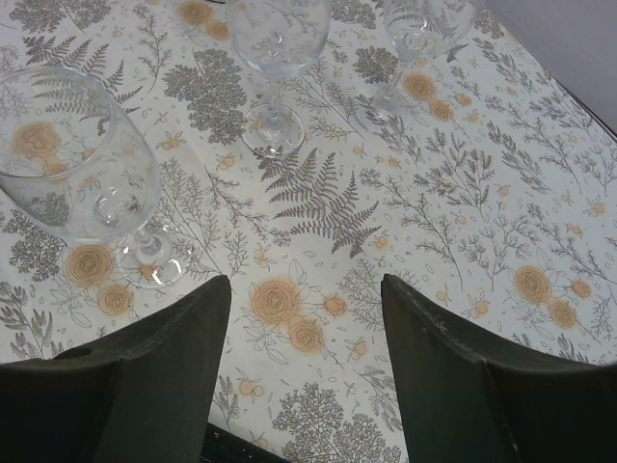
Which is nearer to us in this shot, the surface at <369, 46> or the surface at <55, 82>? -> surface at <55, 82>
For this photo, is the surface at <191, 233> or the surface at <424, 308> closer to the camera? -> surface at <424, 308>
How far does the surface at <391, 55> lie from the point of view of this shot (centimeters)? Leave out the unit. -> 47.4
Which object, the surface at <497, 95> or the surface at <162, 100>, has more distance to the camera? -> surface at <497, 95>
Estimate how far the surface at <424, 308> lies from the surface at <162, 100> in the physical scene. I need it in centimeters. Leave out the unit. -> 39.6
